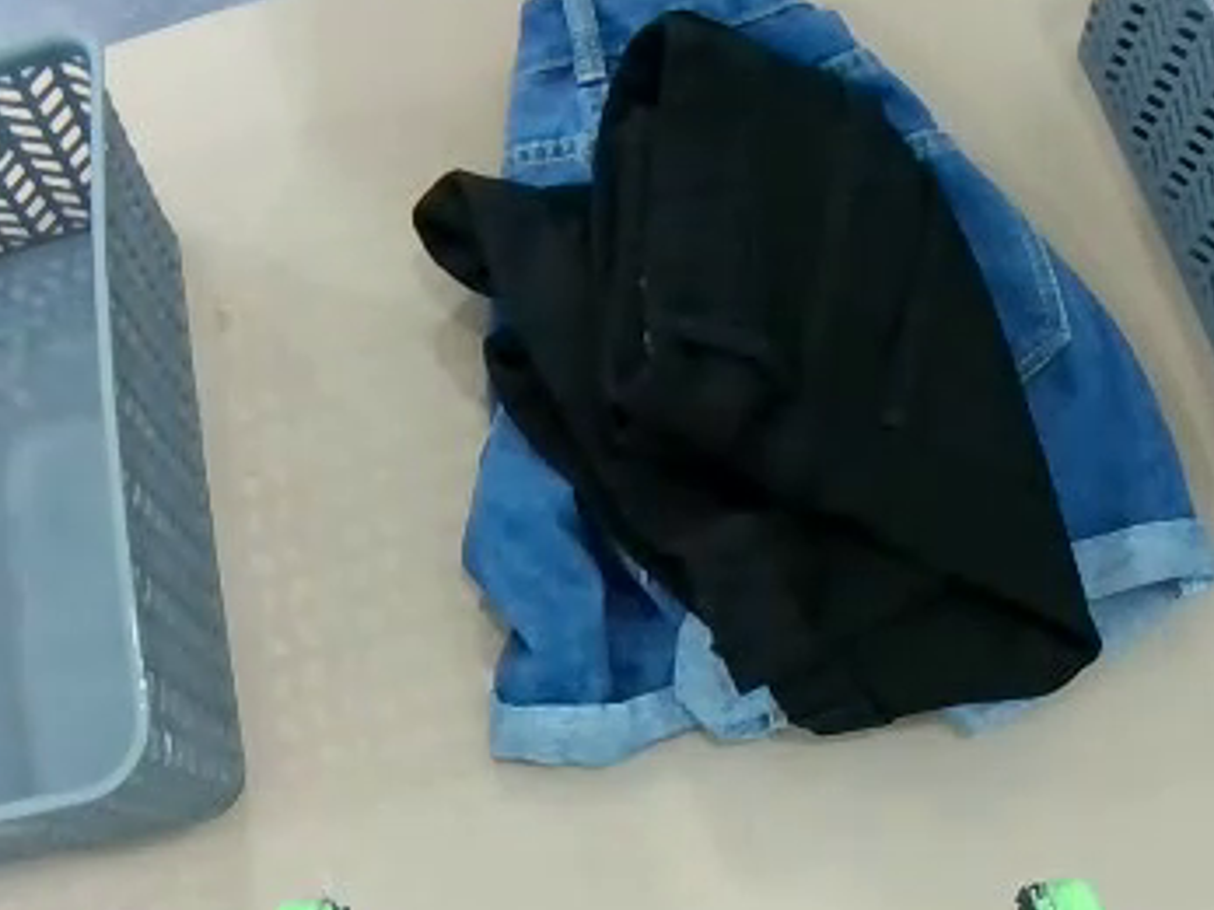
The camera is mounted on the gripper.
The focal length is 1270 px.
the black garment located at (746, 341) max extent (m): 0.266
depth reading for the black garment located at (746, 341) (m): 0.428
